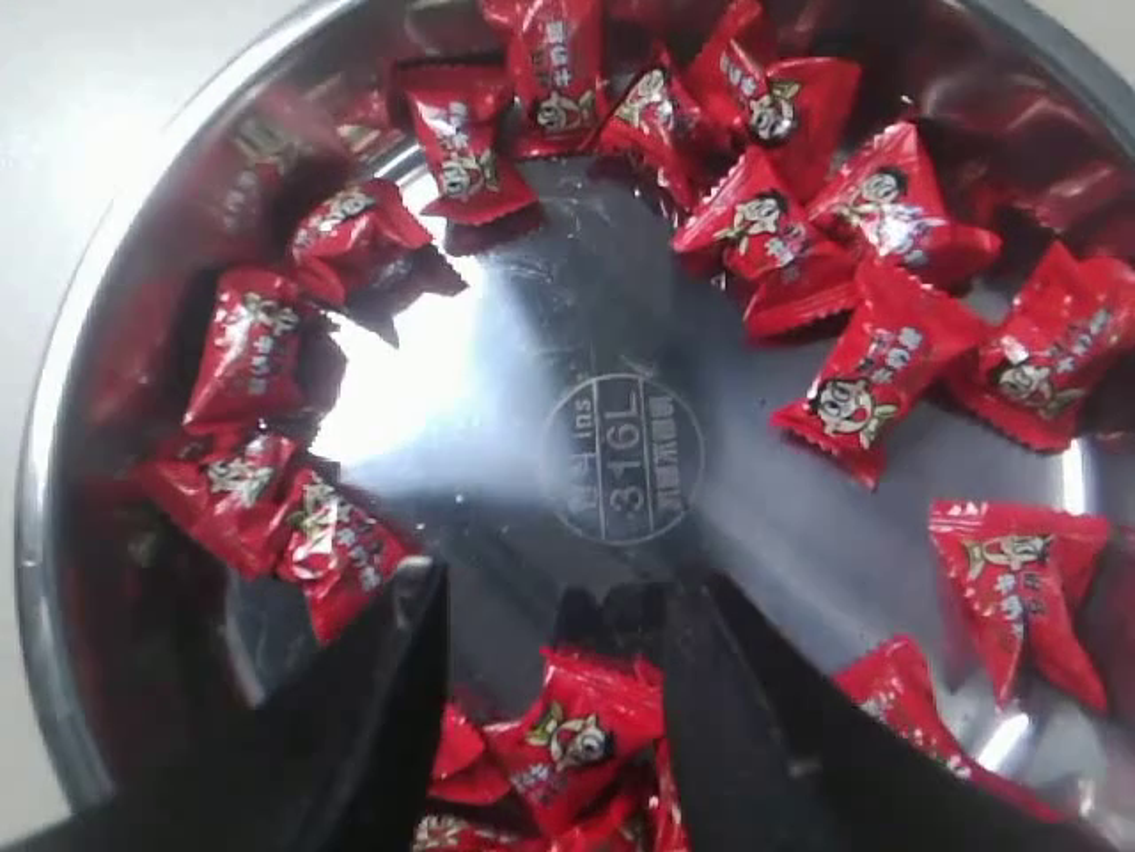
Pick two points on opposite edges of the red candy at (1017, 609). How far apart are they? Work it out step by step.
Actual size ~ 3.2 cm
Endpoints: (1016, 675), (1020, 506)
Size in pixels = sqrt((1020 - 1016)**2 + (675 - 506)**2) = 169 px
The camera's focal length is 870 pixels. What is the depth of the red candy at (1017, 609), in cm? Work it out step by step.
Distance = focal length * actual size / size in pixels = 870 * 3.2 / 169 = 16.5 cm
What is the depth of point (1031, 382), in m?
0.17
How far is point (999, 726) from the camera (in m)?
0.16
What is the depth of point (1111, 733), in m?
0.15
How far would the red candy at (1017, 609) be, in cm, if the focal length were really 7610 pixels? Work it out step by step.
Distance = focal length * actual size / size in pixels = 7610 * 3.2 / 169 = 144.1 cm
